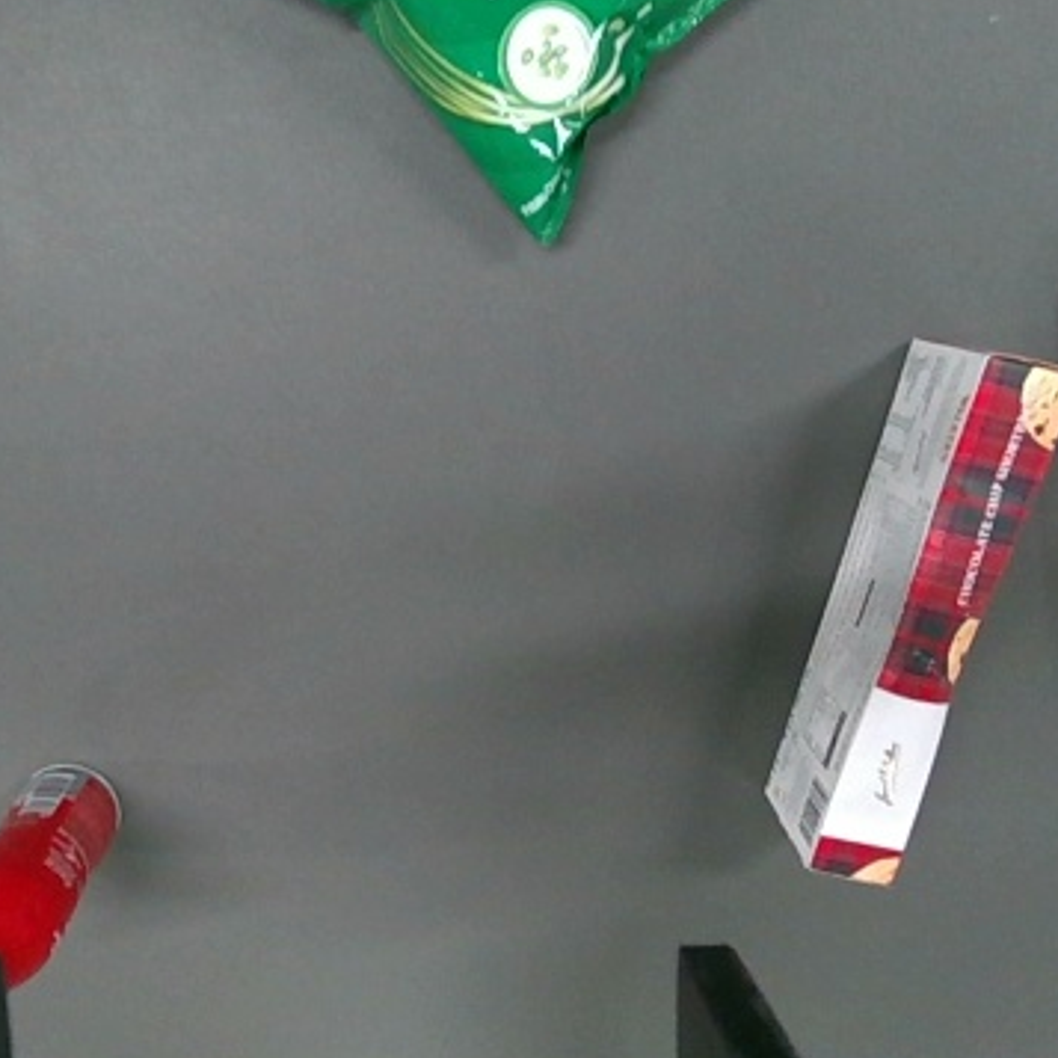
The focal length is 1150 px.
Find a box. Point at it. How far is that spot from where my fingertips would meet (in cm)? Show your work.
Where the fingertips would meet: at (332, 952), depth: about 16.3 cm
Box: at (973, 434), depth: about 45.5 cm
Ahead = object depth - fingertip depth = 45.5 - 16.3 = 29.2 cm
Right of the fingertips: about 23.3 cm
Down from the fingertips: about -11.2 cm
Straight-line distance = sqrt(ahead^2 + right^2 + down^2) = sqrt(29.2^2 + 23.3^2 + (-11.2)^2) = 39.0 cm
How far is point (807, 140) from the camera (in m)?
0.51
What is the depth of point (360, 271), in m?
0.52
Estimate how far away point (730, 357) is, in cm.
53.4
